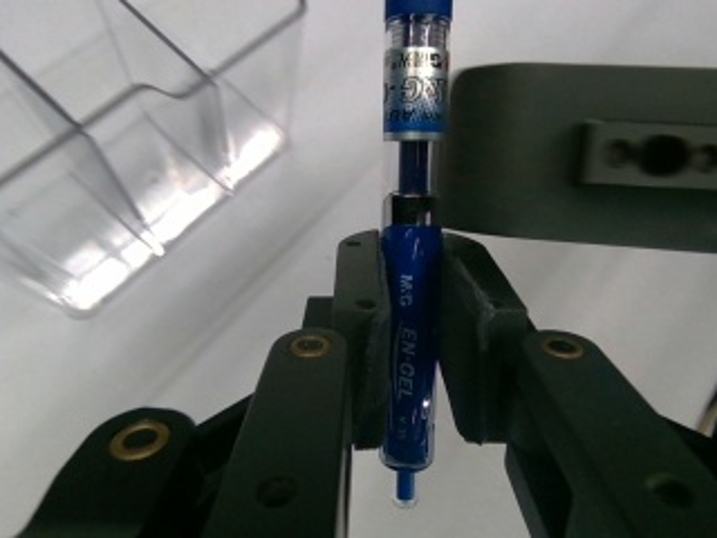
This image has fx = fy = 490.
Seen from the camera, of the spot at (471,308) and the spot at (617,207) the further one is the spot at (471,308).
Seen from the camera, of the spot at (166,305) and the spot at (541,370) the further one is the spot at (166,305).
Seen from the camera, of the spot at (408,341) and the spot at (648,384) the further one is the spot at (648,384).
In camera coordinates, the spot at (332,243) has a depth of 23.2 cm.
